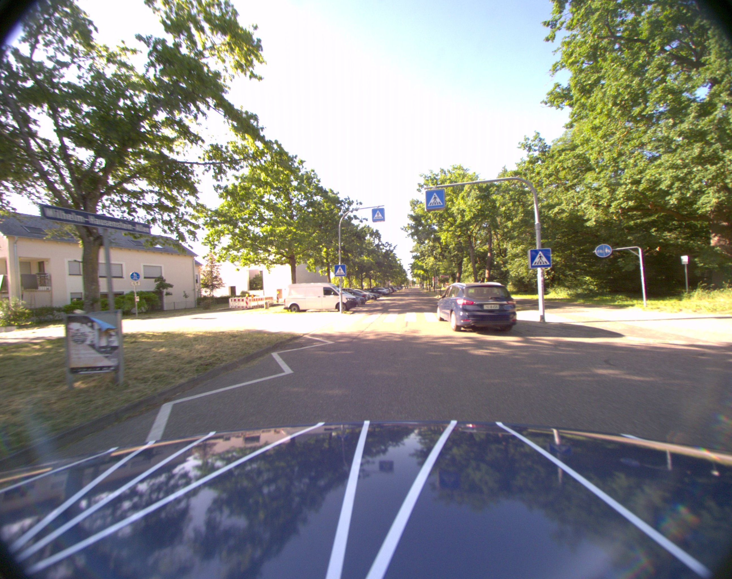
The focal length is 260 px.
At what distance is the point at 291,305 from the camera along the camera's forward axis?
59.6ft

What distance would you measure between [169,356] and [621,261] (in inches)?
1058

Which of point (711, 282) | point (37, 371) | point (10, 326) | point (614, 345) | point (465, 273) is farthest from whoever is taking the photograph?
point (465, 273)

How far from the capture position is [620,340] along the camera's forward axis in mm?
7460

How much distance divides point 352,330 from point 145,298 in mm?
26749

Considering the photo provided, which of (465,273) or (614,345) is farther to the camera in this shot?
(465,273)

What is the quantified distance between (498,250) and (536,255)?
42.5 meters

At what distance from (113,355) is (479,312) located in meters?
7.56

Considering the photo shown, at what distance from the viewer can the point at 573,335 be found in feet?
27.3

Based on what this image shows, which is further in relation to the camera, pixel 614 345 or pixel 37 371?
pixel 614 345

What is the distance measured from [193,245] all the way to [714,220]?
2771 cm

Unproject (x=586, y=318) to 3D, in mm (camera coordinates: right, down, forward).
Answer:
(9505, 1112, 11139)

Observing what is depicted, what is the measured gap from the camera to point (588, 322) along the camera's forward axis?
10.3m

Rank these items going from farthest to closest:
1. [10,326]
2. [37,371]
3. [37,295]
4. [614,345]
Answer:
[37,295] > [10,326] > [614,345] > [37,371]

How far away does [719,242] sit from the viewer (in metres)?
15.2

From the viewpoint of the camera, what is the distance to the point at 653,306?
40.9 feet

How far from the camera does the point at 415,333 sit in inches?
361

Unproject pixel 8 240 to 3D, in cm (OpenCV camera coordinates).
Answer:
(-2797, -402, 2005)

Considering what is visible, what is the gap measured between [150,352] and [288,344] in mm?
3456

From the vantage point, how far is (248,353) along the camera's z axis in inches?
260

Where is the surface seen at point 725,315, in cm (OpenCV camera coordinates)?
(1297, 85, 930)

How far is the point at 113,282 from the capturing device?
25.9 m

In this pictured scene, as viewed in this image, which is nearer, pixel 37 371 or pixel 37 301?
pixel 37 371
